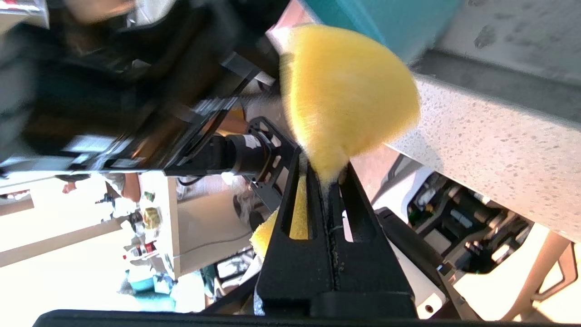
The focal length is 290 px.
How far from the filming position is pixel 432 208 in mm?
1099

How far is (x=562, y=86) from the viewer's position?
40.8 centimetres

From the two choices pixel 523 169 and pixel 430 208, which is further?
pixel 430 208

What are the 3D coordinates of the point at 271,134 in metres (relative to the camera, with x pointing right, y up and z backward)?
(-0.043, 0.068, -0.648)

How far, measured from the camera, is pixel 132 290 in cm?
369.0

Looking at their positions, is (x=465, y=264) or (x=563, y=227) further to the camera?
(x=465, y=264)

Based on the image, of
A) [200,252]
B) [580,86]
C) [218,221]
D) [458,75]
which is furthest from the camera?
[218,221]

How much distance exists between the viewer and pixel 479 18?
49.6 centimetres

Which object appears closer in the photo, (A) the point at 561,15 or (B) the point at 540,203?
(B) the point at 540,203

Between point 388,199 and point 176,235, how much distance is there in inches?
44.92

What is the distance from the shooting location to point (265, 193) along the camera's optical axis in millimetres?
662

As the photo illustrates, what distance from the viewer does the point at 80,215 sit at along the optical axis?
149.77 inches

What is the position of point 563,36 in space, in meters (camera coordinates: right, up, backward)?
(0.402, 0.189, -0.424)

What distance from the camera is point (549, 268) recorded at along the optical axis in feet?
2.878

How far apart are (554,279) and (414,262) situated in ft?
2.462

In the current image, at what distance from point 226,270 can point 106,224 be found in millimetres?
2508

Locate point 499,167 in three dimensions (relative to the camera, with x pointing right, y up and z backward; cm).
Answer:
(23.0, -0.3, -31.7)

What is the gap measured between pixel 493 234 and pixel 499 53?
0.799m

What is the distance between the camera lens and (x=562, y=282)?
84.9cm

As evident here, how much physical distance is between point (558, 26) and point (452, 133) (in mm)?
275

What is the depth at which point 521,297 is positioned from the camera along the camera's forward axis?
0.921m

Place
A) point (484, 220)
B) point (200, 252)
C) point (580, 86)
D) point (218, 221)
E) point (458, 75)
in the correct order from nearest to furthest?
point (580, 86)
point (458, 75)
point (484, 220)
point (200, 252)
point (218, 221)

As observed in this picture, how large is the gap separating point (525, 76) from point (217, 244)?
1.765 metres
